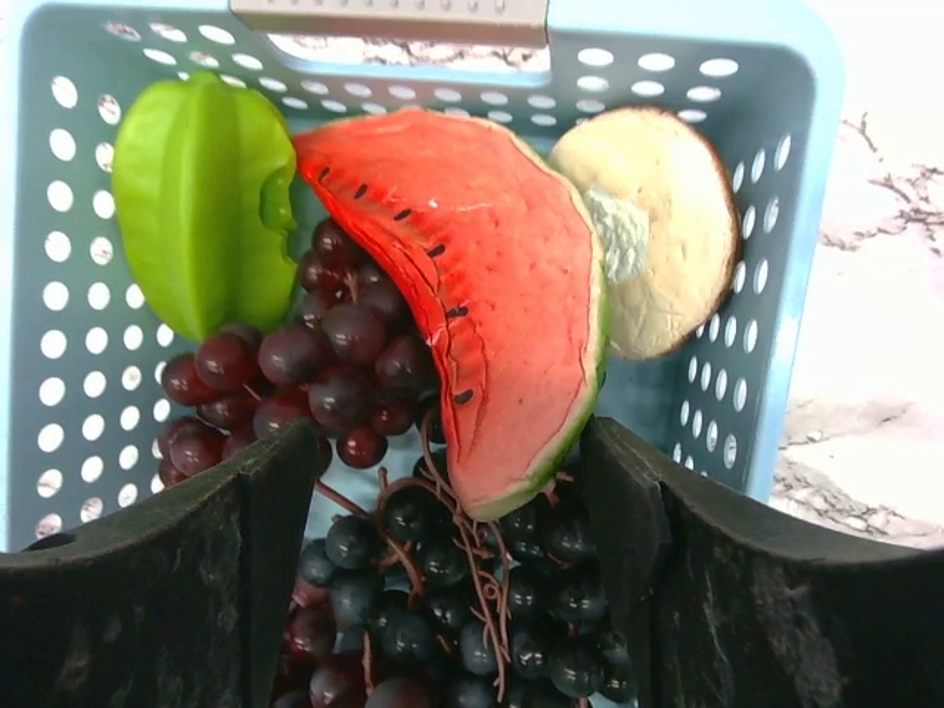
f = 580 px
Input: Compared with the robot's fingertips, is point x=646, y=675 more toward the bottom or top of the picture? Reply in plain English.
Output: Point x=646, y=675 is nearer the bottom of the picture than the robot's fingertips.
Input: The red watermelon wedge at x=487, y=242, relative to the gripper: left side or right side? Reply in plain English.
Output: Right, judging by the image.
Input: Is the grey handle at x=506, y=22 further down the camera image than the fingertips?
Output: No.
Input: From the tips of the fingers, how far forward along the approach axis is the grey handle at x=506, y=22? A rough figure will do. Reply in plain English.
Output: 6 centimeters ahead.
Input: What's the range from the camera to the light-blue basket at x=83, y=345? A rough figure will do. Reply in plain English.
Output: Roughly 19 centimeters.
